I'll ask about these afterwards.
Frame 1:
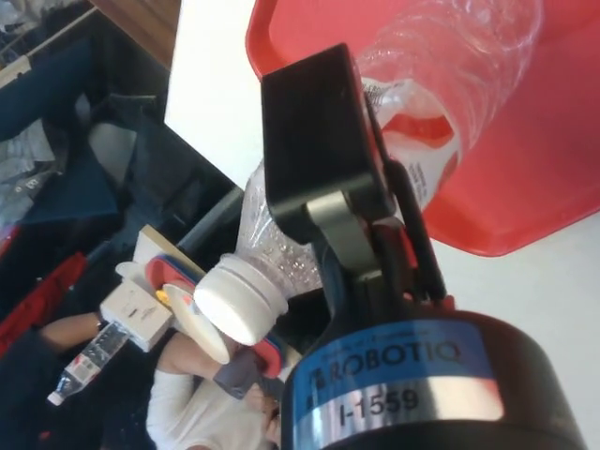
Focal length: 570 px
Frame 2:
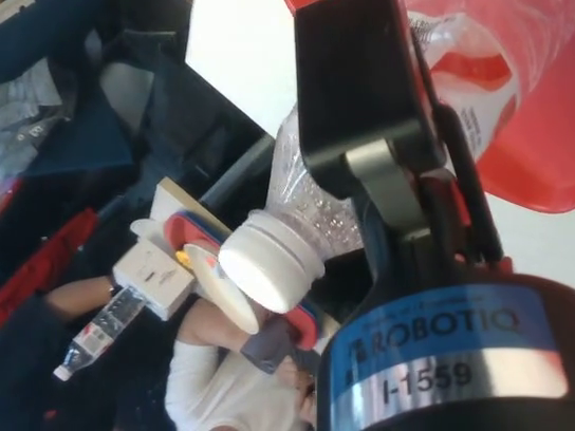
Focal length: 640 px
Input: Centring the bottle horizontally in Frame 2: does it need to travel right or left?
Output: right
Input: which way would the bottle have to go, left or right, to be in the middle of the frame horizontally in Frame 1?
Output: right
